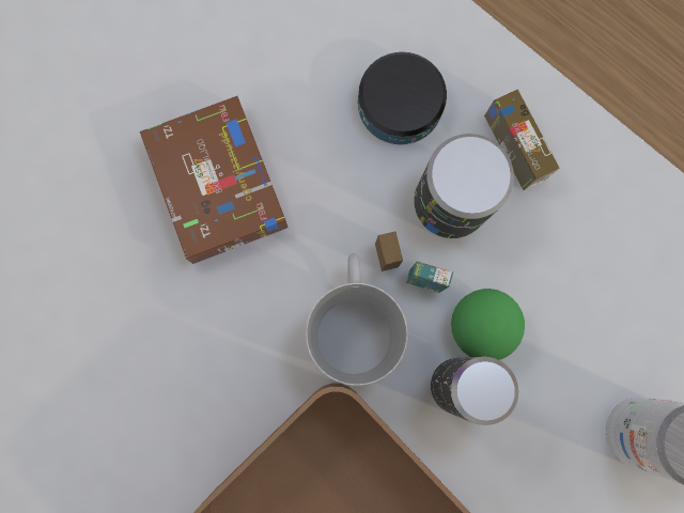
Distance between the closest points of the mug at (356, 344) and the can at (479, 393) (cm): 4 cm
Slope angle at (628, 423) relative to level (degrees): 90°
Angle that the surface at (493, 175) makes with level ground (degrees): 0°
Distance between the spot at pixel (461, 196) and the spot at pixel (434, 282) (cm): 9 cm
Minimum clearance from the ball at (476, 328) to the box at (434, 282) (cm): 2 cm
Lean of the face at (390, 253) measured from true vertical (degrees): 90°
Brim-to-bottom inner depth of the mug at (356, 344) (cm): 9 cm
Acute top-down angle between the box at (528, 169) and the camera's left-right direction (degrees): 64°
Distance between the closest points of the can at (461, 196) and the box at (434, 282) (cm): 4 cm
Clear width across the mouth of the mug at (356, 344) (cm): 8 cm
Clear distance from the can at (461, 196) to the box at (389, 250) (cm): 3 cm
